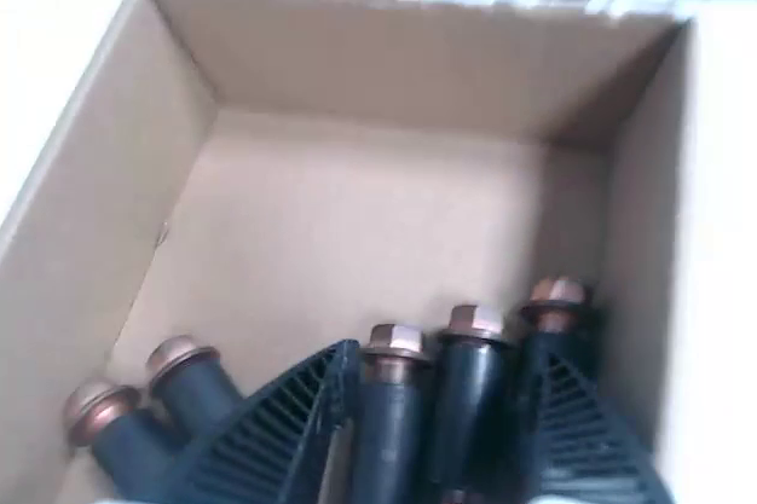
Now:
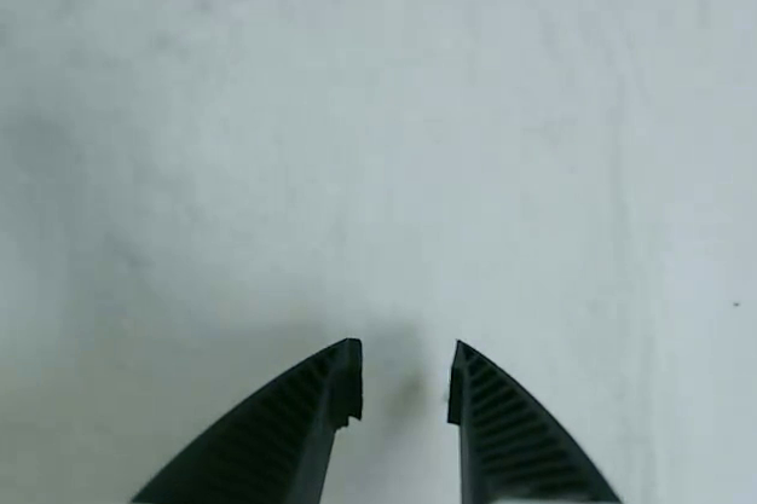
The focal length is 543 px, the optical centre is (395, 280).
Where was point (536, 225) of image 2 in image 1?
out of view
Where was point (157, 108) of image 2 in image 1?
out of view
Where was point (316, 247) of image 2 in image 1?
out of view
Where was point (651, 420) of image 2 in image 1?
out of view
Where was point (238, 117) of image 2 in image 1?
out of view
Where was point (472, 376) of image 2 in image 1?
on the gripper
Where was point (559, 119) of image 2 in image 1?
out of view
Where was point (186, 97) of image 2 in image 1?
out of view
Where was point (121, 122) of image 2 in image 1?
out of view
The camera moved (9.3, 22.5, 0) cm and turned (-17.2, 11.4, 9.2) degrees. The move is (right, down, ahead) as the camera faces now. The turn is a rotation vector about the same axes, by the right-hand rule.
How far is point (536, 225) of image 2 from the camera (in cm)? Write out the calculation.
In image 1: out of view, so can't triangulate
Estimated depth ~ 14.4 cm
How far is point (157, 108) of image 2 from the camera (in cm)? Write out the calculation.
In image 1: out of view, so can't triangulate
Estimated depth ~ 14.4 cm
